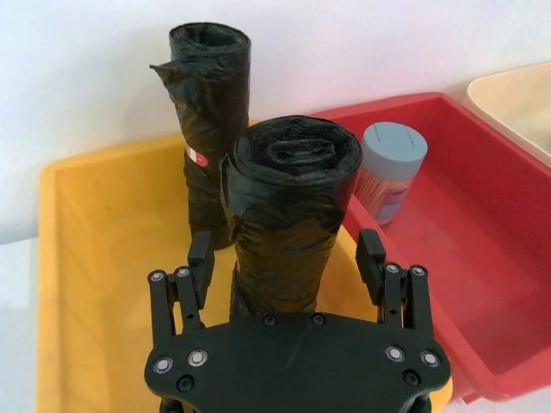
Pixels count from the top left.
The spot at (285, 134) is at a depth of 0.131 meters.
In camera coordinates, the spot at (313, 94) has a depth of 0.301 meters.
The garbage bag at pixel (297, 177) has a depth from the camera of 0.115 meters.
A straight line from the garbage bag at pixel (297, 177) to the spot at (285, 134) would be 0.024 meters long.
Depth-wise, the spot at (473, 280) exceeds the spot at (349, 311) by 0.055 meters.
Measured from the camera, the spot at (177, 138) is 0.279 meters away.
